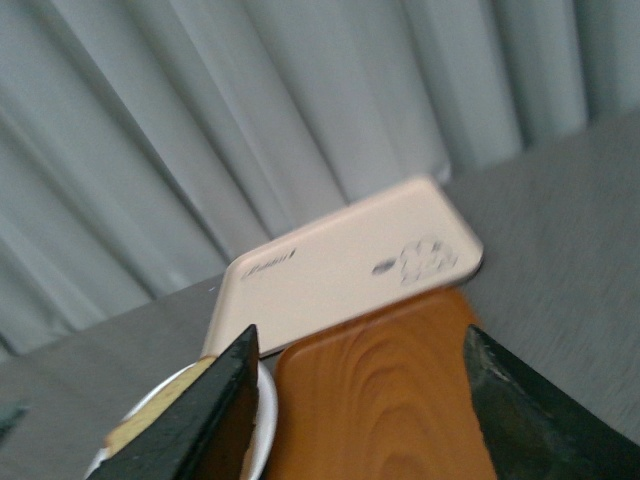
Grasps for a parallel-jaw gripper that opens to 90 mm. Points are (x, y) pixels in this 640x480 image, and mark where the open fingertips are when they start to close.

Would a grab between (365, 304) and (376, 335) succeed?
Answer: Yes

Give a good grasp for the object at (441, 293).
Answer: [[363, 308], [365, 335]]

